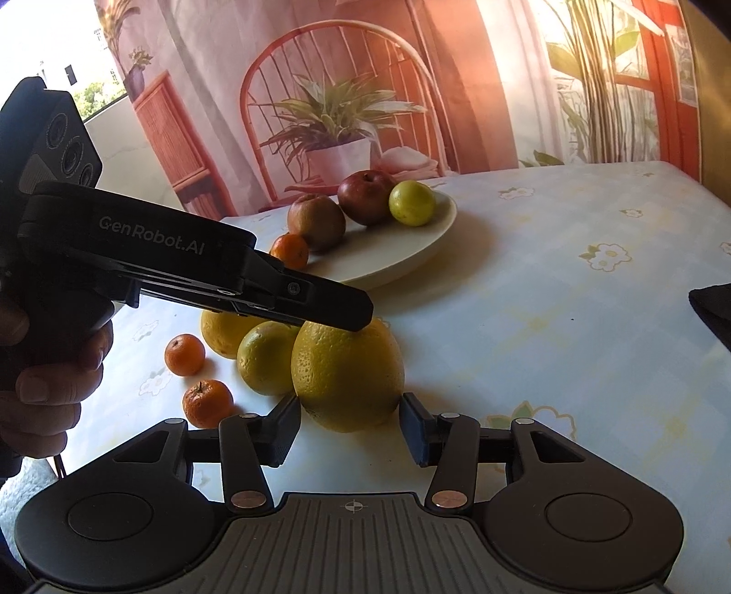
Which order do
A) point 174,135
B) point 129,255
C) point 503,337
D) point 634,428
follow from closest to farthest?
point 129,255 < point 634,428 < point 503,337 < point 174,135

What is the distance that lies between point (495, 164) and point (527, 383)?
0.50m

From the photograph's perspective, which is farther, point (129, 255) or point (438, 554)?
point (129, 255)

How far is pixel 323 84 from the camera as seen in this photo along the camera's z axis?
1.675 feet

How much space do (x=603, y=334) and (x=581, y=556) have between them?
16.9 centimetres

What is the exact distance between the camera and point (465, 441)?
8.0 centimetres

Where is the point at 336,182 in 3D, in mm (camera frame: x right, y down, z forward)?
(-29, -275, 650)

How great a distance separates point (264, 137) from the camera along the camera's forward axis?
24.84 inches

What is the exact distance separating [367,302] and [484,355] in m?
0.09

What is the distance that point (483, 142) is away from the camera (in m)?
0.50

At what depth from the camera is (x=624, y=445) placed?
4.32 inches

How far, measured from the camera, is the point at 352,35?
0.43 metres

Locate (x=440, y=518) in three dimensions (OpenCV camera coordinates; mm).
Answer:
(16, 36, 52)

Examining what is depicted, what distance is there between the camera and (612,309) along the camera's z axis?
169 millimetres

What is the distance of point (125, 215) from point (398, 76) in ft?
1.82

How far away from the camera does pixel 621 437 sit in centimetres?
11.3

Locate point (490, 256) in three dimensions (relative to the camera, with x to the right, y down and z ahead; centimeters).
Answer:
(11.5, -5.1, 26.0)

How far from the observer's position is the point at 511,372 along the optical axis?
17.0 centimetres

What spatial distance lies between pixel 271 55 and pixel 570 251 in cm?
60.6

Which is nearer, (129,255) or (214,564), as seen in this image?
(214,564)

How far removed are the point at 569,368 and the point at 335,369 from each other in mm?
126

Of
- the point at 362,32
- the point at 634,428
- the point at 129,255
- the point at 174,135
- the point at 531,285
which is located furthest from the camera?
the point at 174,135

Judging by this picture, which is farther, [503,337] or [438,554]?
[503,337]
